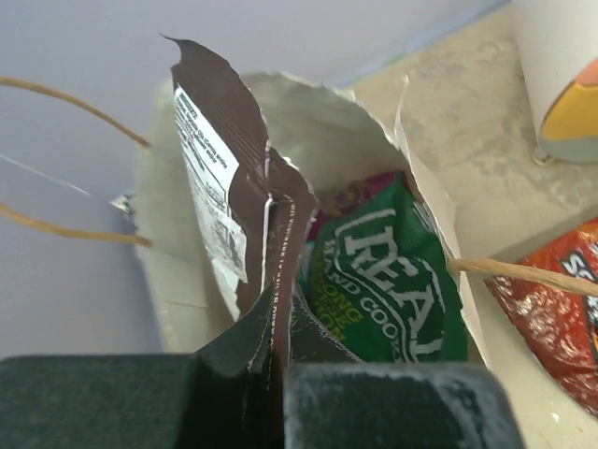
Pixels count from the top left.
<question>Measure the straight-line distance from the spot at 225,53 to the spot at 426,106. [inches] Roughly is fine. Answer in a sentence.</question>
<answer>Measured in 3D, the distance from the spot at 225,53 to the spot at 426,106 is 11 inches.</answer>
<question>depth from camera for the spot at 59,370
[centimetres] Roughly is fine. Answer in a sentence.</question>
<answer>The estimated depth of the spot at 59,370 from the camera is 3 centimetres.</answer>
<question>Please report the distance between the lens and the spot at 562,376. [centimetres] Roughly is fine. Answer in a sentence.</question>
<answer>The distance from the camera to the spot at 562,376 is 37 centimetres.</answer>
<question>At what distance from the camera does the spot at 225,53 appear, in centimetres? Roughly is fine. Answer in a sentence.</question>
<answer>In camera coordinates, the spot at 225,53 has a depth of 44 centimetres.</answer>
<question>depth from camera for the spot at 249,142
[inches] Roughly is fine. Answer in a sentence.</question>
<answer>The z-distance from the camera to the spot at 249,142 is 5 inches.</answer>
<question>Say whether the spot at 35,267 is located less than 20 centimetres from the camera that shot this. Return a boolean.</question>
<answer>False</answer>
